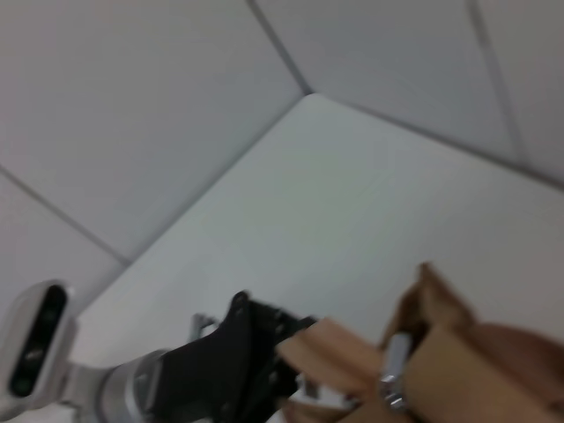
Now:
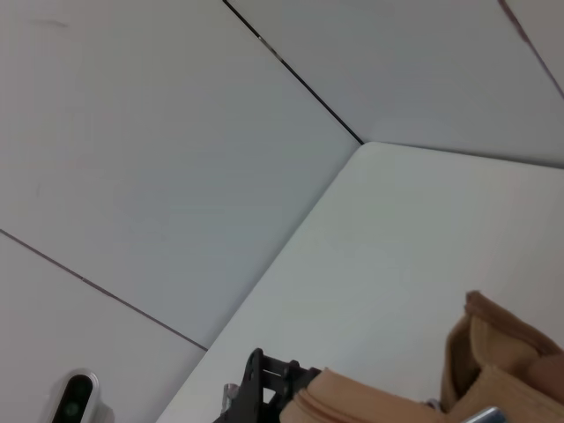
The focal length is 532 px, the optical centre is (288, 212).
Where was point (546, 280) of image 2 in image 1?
[464, 249]
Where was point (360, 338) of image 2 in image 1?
[292, 274]
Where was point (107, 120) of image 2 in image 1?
[67, 16]
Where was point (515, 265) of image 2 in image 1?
[441, 232]
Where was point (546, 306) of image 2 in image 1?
[460, 271]
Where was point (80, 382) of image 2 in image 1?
[55, 291]
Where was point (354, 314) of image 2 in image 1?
[289, 251]
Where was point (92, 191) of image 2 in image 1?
[42, 89]
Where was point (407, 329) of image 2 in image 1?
[336, 272]
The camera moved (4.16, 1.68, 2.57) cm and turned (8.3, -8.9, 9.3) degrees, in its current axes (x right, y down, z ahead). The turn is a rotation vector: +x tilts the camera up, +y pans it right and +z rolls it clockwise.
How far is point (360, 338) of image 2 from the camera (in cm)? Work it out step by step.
Same point in image 1: (292, 274)
Lens distortion: small
Corrected for the turn = (292, 274) rotated by (-8.3, 8.9, -9.3) degrees = (393, 347)
Parallax in x = 393 - 360 = 33 px
Pixels from centre = 393 - 288 = 105 px
Depth = (focal length * move right - pixels from centre * move ahead) / parallax = (532 * 4.16 - 105 * 2.57) / 33 = (2213.12 - 269.85) / 33 = 1943.27 / 33 = 58.9 cm
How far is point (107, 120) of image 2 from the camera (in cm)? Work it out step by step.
Same point in image 1: (67, 16)
Lens distortion: small
Corrected for the turn = (67, 16) rotated by (-8.3, 8.9, -9.3) degrees = (145, 135)
Parallax in x = 145 - 107 = 38 px
Pixels from centre = 145 - 288 = -143 px
Depth = (focal length * move right - pixels from centre * move ahead) / parallax = (532 * 4.16 - (-143) * 2.57) / 38 = (2213.12 - (-367.51)) / 38 = 2580.63 / 38 = 67.9 cm
